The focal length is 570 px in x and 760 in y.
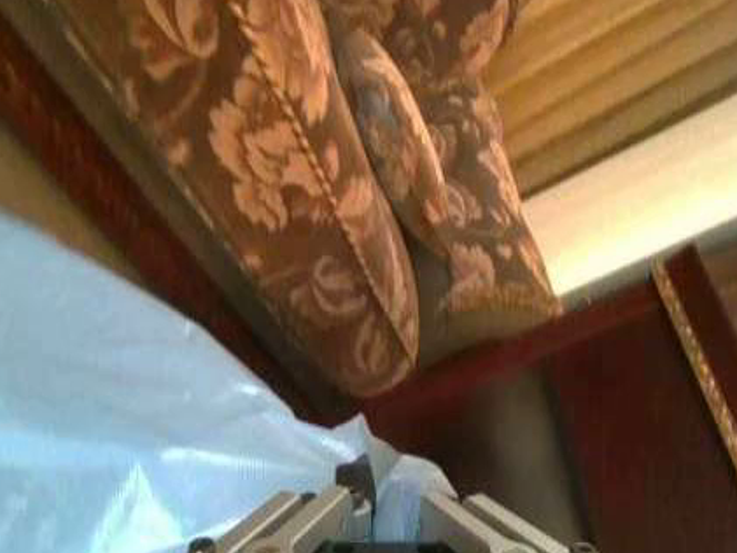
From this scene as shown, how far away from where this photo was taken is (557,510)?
0.532 meters

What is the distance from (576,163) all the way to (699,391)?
2.822m

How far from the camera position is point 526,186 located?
10.716 feet

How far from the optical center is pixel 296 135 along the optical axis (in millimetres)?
774

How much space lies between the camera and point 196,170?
0.737 m

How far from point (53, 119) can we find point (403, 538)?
0.755 metres

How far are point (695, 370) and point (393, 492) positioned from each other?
0.481 m

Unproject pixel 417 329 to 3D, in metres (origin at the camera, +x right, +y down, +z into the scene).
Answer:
(0.099, 0.083, 1.189)

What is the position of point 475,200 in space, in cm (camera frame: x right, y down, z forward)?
(26.0, -14.0, 141.9)

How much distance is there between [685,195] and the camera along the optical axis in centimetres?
235.7

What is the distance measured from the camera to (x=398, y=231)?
3.730 ft

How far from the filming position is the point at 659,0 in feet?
8.679

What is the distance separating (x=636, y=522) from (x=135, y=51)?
62.4cm

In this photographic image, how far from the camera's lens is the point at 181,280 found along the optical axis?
3.196 ft

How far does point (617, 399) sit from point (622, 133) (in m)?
2.797

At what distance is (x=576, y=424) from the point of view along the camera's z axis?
22.02 inches

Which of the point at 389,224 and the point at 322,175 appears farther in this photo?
the point at 389,224

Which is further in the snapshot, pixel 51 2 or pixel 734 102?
pixel 734 102

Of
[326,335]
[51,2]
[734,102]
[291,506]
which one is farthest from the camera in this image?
[734,102]

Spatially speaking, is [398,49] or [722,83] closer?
[398,49]

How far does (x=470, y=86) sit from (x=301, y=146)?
0.974 metres

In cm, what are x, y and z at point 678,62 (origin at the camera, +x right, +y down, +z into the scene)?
(149.4, -77.7, 282.6)

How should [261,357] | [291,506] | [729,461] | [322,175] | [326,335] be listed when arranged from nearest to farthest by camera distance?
[291,506], [729,461], [322,175], [326,335], [261,357]
